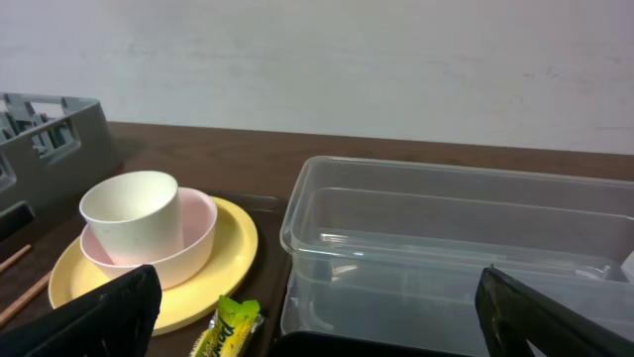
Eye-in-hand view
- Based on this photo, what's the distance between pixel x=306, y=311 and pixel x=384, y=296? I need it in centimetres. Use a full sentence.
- Measured point to point, pixel x=306, y=311 and pixel x=384, y=296 are 7.6 centimetres apart.
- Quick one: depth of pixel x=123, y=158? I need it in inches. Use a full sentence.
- Along the camera's viewing axis, pixel x=123, y=158 is 20.6 inches out.
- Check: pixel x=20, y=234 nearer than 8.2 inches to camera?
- no
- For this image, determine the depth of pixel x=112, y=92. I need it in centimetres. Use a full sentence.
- Pixel x=112, y=92 sits 63.0 centimetres from the camera.
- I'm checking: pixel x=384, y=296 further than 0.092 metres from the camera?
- yes
